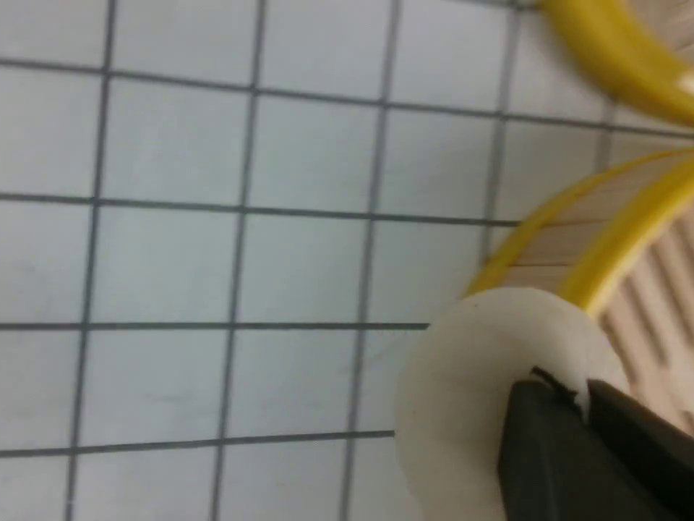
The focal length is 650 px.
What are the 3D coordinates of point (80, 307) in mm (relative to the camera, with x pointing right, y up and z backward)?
(-83, -14, -198)

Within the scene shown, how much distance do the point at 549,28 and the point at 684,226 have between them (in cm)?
8.5

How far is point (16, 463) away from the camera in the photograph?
0.194 meters

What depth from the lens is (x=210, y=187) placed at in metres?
0.209

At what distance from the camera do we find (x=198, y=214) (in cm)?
20.8

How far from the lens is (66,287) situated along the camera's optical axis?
0.196m

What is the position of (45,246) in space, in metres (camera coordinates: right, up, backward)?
(-0.092, 0.004, -0.193)

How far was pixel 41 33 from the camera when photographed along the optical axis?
18.8cm

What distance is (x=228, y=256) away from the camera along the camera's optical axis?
21.3cm

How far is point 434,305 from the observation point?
0.239m

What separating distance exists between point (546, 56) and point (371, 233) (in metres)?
0.092

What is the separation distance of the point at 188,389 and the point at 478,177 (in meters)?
0.127

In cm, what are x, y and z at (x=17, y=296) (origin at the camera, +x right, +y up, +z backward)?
(-9.9, -1.1, -19.2)

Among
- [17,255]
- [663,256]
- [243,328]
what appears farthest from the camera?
[663,256]

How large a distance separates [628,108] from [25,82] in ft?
0.696

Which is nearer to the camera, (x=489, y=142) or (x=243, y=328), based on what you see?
(x=243, y=328)

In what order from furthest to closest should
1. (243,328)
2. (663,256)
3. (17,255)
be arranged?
(663,256) → (243,328) → (17,255)

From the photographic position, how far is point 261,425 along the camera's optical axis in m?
0.219

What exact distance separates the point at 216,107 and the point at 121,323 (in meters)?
0.075

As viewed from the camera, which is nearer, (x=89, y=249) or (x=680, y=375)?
(x=89, y=249)

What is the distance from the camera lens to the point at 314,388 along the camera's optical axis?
225mm

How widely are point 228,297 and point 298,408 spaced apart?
0.046m

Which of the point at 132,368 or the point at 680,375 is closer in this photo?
the point at 132,368
